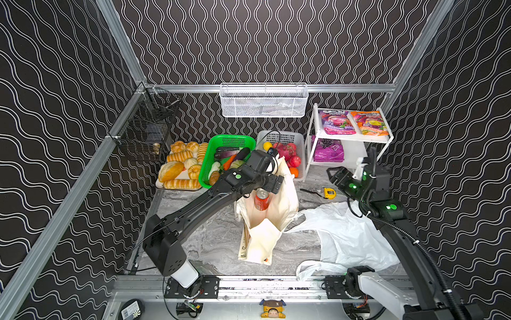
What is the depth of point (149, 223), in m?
0.439
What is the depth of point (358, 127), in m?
0.835
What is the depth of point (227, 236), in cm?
88.8
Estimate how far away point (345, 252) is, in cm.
82.0
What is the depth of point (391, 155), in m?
0.990
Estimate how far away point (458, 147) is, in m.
1.080
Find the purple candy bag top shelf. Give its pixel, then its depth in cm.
(335, 122), 81.0 cm
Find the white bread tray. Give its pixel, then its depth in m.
(184, 175), 1.097 m
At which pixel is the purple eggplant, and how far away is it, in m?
(243, 152), 1.156 m
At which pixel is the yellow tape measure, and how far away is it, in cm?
(329, 193), 100.0 cm
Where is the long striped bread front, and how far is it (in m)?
(170, 184), 1.020 m
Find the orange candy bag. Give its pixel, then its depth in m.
(370, 123), 0.812 m
